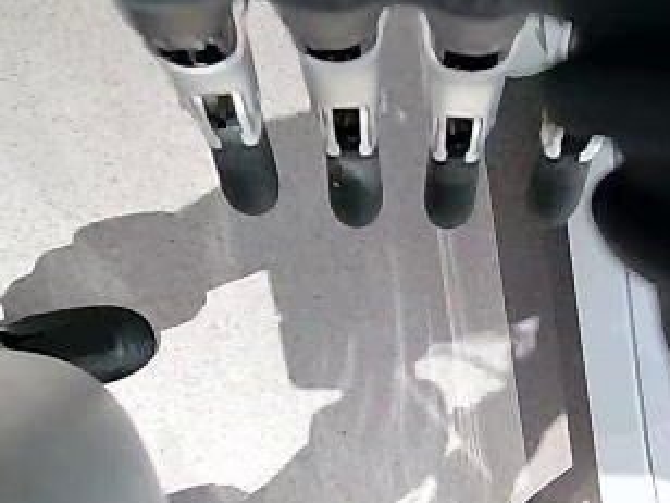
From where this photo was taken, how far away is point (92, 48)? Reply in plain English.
Maybe 67 cm.
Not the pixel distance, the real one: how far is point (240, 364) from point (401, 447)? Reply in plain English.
~20 cm
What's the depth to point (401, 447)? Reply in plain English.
Approximately 71 cm.
